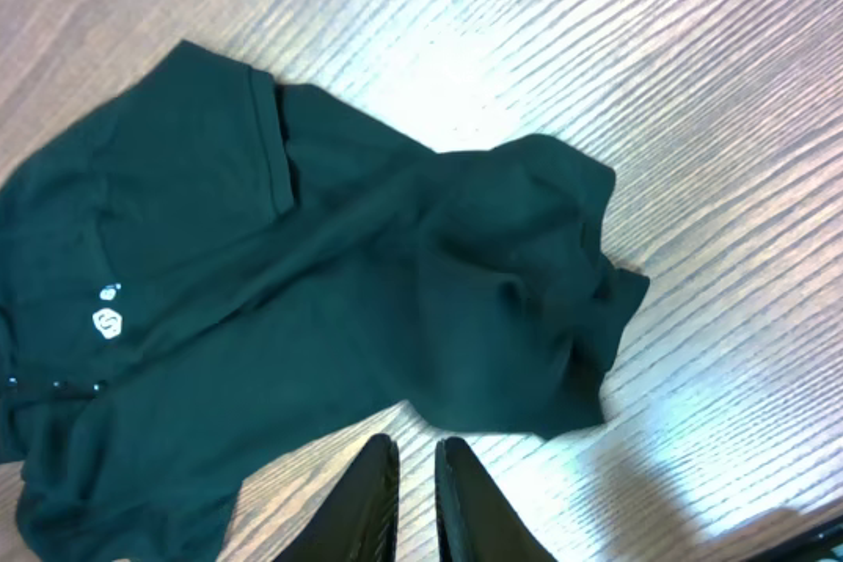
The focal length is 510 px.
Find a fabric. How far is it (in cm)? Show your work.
Location: (239, 272)
Edge pixels: (191, 43), (327, 430)
Apparent span = √((327 − 191)² + (430 − 43)²) = 410 px
True span ≈ 29.4 cm
Distance from the camera = focal length × true span ÷ apparent span = 510 × 29.4 ÷ 410 = 36.6 cm
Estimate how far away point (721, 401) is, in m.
0.318
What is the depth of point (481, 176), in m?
0.333
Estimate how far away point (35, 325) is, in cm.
40.6
